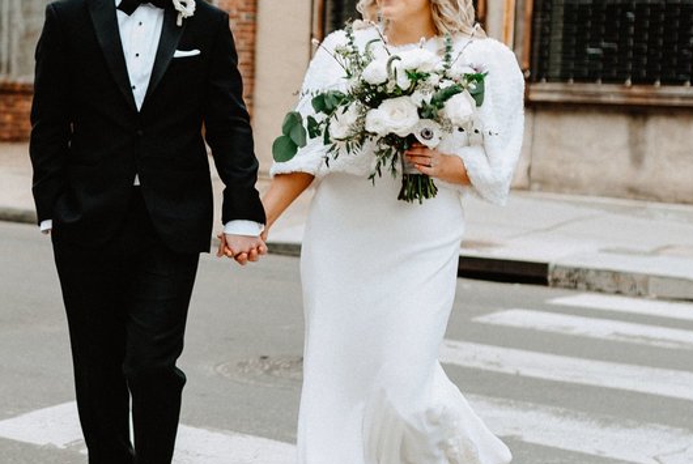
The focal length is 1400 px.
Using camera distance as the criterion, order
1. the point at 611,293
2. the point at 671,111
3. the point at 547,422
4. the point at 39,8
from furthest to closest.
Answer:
the point at 39,8, the point at 671,111, the point at 611,293, the point at 547,422

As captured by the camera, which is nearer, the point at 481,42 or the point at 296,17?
the point at 481,42

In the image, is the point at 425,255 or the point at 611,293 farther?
the point at 611,293

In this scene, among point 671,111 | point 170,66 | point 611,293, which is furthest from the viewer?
point 671,111

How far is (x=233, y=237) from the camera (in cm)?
420

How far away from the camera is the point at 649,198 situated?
1420cm

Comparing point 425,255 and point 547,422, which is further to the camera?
point 547,422

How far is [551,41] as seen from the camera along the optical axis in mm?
14625

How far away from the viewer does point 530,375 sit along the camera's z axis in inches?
287

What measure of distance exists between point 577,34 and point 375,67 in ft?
35.1

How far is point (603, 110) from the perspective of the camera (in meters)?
14.3

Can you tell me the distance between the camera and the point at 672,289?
415 inches

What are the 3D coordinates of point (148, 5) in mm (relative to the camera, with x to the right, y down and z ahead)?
(-585, -669, 4103)

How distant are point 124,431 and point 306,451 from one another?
58 centimetres

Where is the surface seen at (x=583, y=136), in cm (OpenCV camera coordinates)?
(240, -97, 1447)

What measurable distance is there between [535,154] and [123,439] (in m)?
10.9

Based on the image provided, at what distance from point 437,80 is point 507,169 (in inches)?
14.8

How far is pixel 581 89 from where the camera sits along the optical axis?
47.3ft

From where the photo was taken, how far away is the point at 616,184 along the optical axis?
14380 millimetres

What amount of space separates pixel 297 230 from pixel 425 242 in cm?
832

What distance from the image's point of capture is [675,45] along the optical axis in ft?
45.7

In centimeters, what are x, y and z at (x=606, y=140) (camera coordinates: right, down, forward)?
(260, -93, 1436)

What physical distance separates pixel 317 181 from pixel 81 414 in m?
1.03
